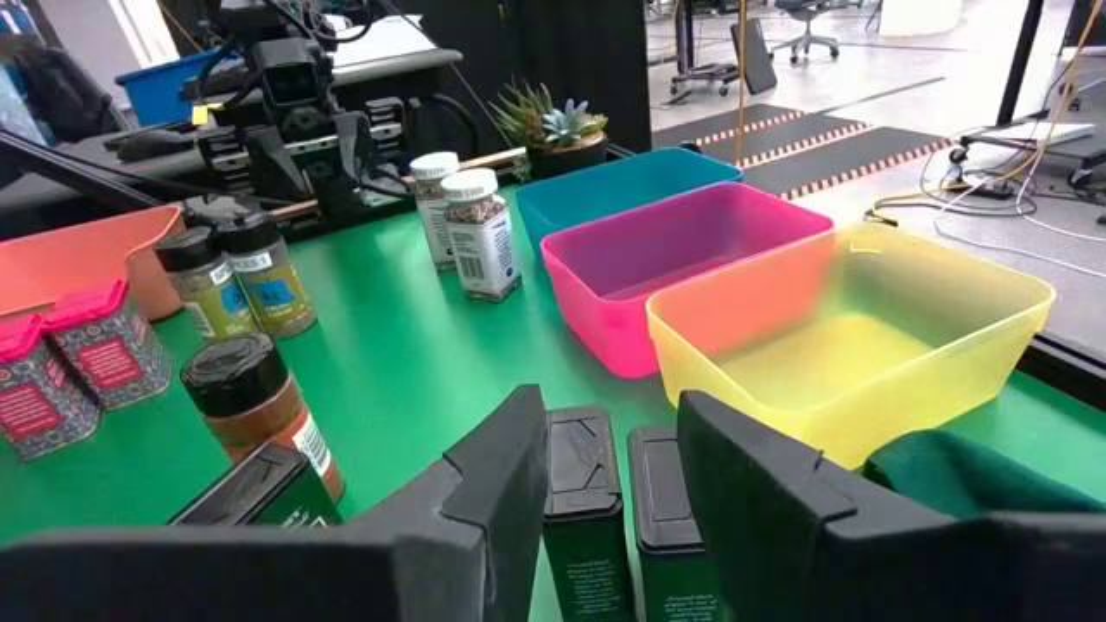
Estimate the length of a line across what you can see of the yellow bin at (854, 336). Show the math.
True size ~ 18.1 cm
Edges: (686, 281), (995, 392)
Size in the image = sqrt((995 - 686)**2 + (392 - 281)**2) = 328 px
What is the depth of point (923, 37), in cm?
515.1
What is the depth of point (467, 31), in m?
1.97
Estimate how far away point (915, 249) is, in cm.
35.7
